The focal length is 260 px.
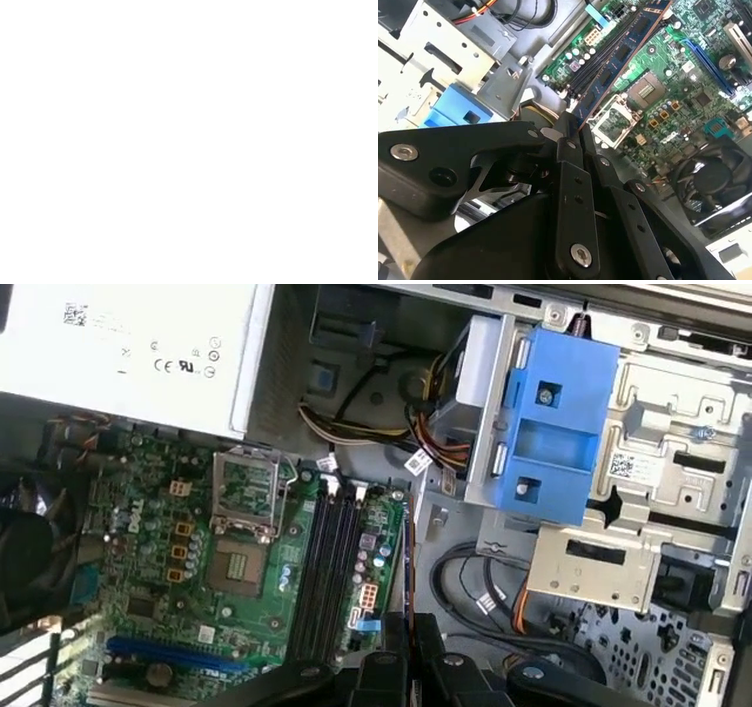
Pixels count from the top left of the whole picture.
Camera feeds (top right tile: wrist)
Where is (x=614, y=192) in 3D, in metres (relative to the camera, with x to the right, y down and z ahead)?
(0.018, 0.019, 0.094)

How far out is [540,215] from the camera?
79 mm

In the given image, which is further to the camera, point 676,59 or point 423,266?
point 676,59

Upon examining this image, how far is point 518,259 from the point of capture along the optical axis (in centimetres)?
6.3

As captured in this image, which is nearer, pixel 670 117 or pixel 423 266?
pixel 423 266

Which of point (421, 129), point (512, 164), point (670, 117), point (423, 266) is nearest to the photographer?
point (423, 266)

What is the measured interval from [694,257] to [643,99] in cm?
29.4

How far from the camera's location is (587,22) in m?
0.314

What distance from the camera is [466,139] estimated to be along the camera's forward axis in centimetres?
8.5

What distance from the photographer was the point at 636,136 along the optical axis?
0.386m

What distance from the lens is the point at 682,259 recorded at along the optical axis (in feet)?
0.291

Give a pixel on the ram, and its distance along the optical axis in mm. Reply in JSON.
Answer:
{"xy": [620, 55], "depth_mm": 145}

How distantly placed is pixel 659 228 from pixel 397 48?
0.672ft

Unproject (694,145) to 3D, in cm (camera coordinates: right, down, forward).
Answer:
(19.6, 0.8, 39.2)

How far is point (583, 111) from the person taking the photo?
0.152m

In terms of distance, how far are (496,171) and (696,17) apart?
314mm

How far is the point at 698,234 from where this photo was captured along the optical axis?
0.973 feet

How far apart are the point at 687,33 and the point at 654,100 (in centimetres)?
9.1
